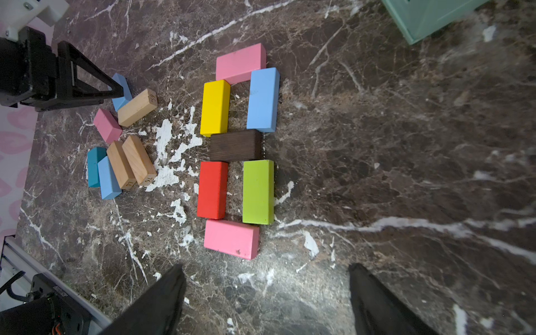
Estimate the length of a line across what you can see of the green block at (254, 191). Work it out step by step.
Real size: about 3.2 cm
Opposite edges: (243, 191), (273, 192)
Apparent size = sqrt((273 - 243)^2 + (192 - 191)^2) = 30 px
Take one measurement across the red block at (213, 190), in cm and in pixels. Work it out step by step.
Real size: about 3.3 cm
Opposite edges: (198, 189), (226, 191)
Apparent size = sqrt((226 - 198)^2 + (191 - 189)^2) = 28 px
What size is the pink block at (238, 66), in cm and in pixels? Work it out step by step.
Real size: about 6.3 cm
Opposite edges: (216, 74), (266, 57)
Apparent size = sqrt((266 - 216)^2 + (74 - 57)^2) = 53 px
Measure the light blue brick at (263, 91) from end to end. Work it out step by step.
Real size: about 6.2 cm
Opposite edges: (260, 131), (266, 68)
Apparent size = sqrt((266 - 260)^2 + (131 - 68)^2) = 63 px
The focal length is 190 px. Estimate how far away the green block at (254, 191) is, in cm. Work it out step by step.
Depth = focal length * real size / apparent size = 190 * 3.2 / 30 = 20.3 cm
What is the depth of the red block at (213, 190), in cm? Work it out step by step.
Depth = focal length * real size / apparent size = 190 * 3.3 / 28 = 22.4 cm
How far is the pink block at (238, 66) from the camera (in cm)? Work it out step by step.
Depth = focal length * real size / apparent size = 190 * 6.3 / 53 = 22.6 cm
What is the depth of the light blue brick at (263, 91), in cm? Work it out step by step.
Depth = focal length * real size / apparent size = 190 * 6.2 / 63 = 18.7 cm
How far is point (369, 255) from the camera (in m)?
0.159
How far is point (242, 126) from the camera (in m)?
0.222
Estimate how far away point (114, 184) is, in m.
0.297
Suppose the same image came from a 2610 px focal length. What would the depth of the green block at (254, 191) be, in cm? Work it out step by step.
Depth = focal length * real size / apparent size = 2610 * 3.2 / 30 = 278.4 cm
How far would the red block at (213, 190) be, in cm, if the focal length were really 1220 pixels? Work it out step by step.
Depth = focal length * real size / apparent size = 1220 * 3.3 / 28 = 143.8 cm
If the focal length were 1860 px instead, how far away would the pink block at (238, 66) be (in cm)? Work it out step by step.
Depth = focal length * real size / apparent size = 1860 * 6.3 / 53 = 221.1 cm
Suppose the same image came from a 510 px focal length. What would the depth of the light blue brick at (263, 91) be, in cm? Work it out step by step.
Depth = focal length * real size / apparent size = 510 * 6.2 / 63 = 50.2 cm
